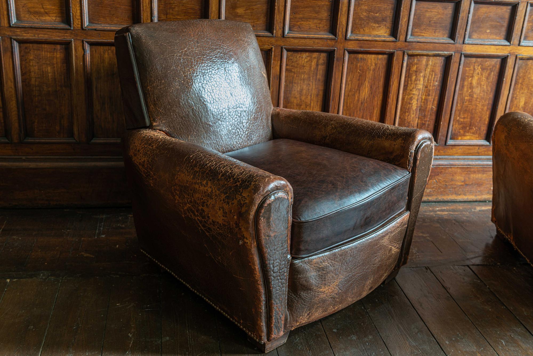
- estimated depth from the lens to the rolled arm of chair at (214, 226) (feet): 7.0
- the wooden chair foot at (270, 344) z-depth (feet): 7.6
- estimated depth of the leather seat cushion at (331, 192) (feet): 7.5
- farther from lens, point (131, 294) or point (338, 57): point (338, 57)
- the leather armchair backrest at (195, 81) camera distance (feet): 8.6
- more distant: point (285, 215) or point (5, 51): point (5, 51)
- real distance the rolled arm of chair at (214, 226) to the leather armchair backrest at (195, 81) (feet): 2.4
